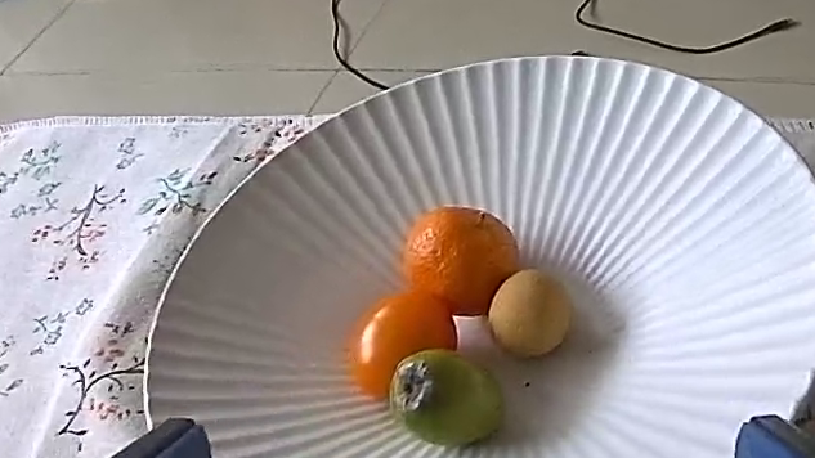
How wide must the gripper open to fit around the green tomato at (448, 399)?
3.1 cm

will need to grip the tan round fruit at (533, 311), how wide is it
2.5 cm

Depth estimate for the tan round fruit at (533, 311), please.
28.5 cm

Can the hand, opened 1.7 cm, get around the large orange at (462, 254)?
Nope

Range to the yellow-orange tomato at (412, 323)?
28.6 cm

